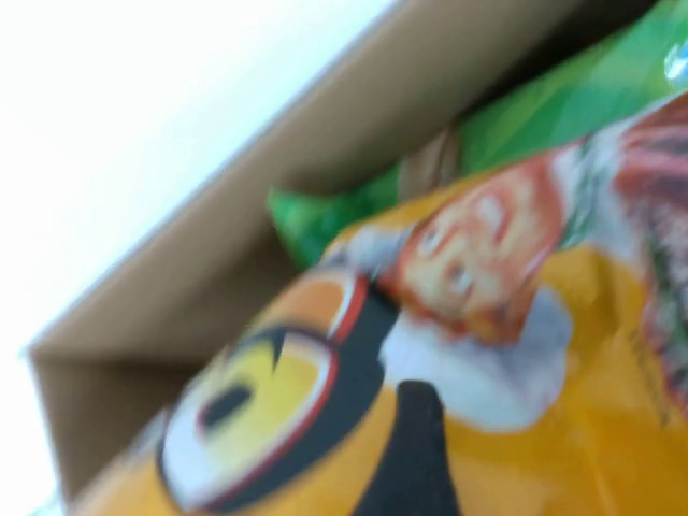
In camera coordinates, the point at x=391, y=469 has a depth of 3 in.
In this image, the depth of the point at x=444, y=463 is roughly 3 in.
